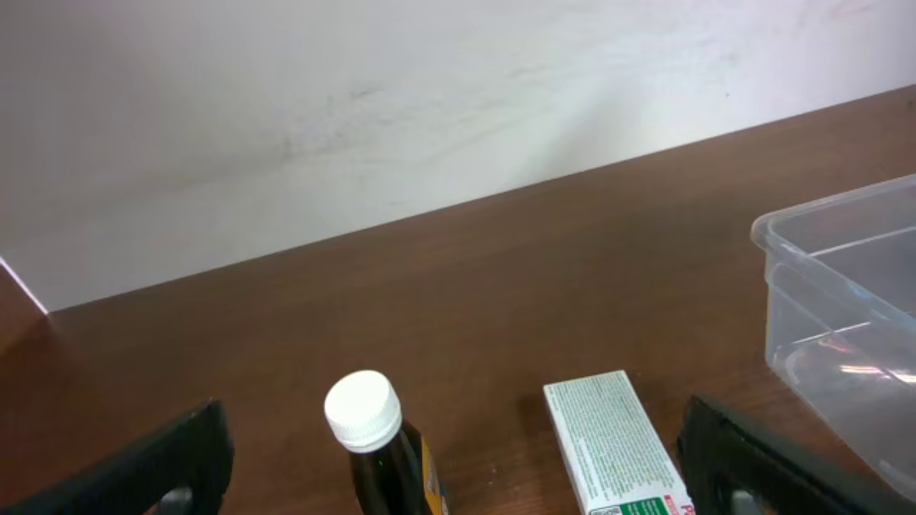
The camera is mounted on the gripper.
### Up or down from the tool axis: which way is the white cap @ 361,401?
To aim directly at the white cap @ 361,401, the end effector must shift, in its own frame, down.

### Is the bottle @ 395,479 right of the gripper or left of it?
Looks like left.

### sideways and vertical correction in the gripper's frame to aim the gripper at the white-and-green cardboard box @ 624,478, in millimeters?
It's 83 millimeters to the right and 126 millimeters down.

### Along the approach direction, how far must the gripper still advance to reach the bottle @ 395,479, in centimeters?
Still 6 centimeters.

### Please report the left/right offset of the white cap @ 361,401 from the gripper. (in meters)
Best guess: 0.04 meters to the left.

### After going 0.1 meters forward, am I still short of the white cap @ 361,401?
no

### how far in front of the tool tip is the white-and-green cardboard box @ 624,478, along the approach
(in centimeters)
About 9 centimeters.

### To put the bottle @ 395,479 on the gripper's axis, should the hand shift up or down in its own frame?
To aim directly at the bottle @ 395,479, the end effector must shift, in its own frame, down.

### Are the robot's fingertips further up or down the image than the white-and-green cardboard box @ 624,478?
In the image, the robot's fingertips appear further up.

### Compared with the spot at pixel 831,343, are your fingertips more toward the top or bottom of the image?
The fingertips are closer to the bottom edge than the spot at pixel 831,343.

